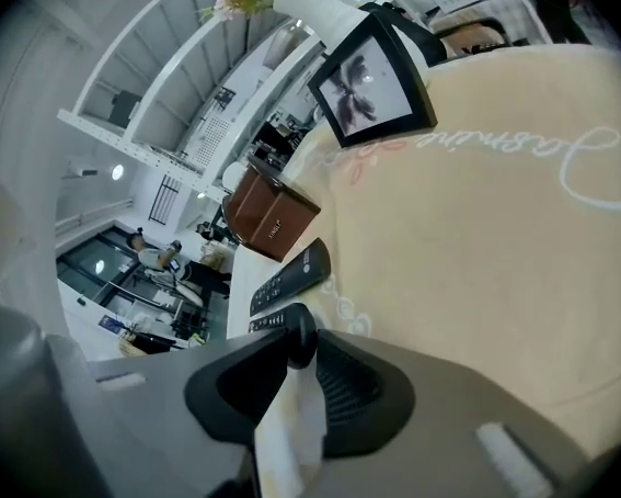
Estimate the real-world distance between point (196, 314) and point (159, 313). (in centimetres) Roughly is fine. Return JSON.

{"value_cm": 89}

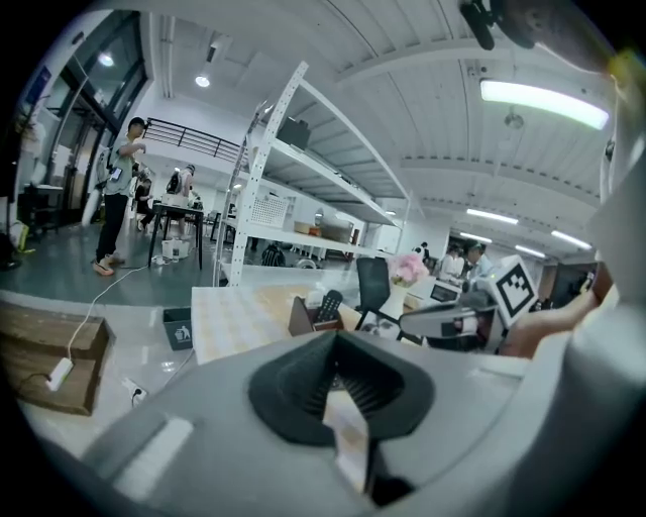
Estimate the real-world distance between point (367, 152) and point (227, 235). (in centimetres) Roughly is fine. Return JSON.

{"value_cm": 384}

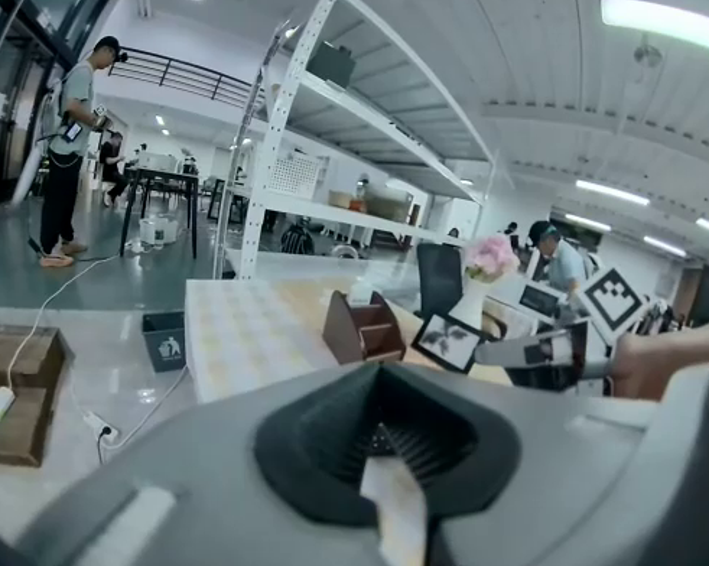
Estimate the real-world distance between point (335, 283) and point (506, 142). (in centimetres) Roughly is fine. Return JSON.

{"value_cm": 397}

